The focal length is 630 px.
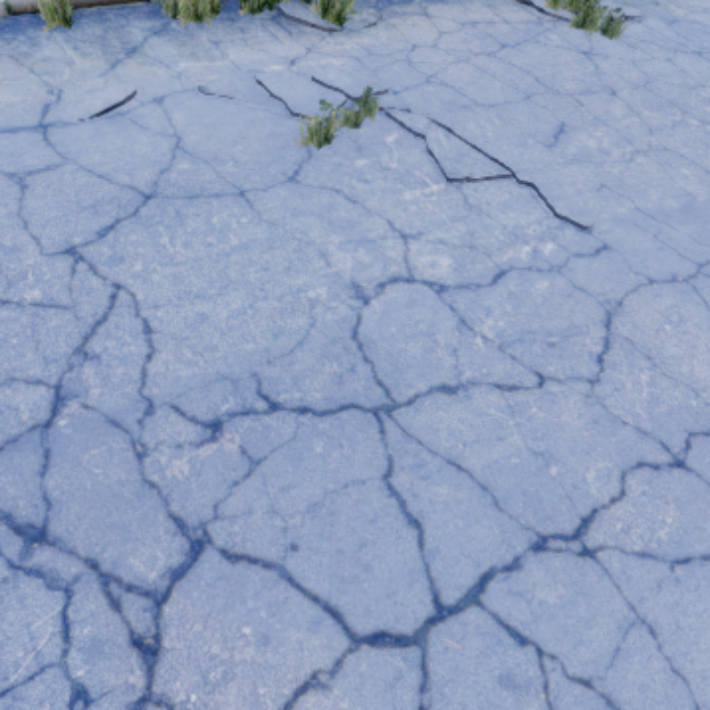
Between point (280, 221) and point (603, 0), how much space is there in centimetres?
645

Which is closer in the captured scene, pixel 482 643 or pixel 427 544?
pixel 482 643

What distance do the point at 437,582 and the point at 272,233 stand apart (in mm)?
2347

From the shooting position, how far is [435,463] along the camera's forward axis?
10.3 ft

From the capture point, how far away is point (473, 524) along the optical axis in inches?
116

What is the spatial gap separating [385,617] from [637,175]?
426 centimetres

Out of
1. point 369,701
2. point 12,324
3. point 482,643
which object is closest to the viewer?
point 369,701

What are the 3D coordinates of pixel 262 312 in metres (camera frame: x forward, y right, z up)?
(3.60, -0.53, 0.25)

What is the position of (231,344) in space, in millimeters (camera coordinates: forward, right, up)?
(3412, -669, 69)

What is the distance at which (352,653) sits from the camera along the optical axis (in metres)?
2.53

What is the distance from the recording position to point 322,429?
316 cm

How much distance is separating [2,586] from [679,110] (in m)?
6.74

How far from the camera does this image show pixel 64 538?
263cm

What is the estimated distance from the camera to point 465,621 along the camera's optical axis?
2.67 meters

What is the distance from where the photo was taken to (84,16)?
221 inches

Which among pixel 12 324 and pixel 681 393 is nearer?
pixel 12 324

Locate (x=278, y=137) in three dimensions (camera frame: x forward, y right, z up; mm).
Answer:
(4787, -590, 1686)

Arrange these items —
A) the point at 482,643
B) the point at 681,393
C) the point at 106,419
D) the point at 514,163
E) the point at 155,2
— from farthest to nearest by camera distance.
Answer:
the point at 155,2 > the point at 514,163 > the point at 681,393 > the point at 106,419 > the point at 482,643

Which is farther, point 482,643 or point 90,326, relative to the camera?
point 90,326

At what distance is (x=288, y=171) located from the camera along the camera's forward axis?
14.8ft

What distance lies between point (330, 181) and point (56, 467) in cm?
269

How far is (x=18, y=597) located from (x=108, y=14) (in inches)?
210

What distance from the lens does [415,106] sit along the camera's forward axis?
5.43 meters
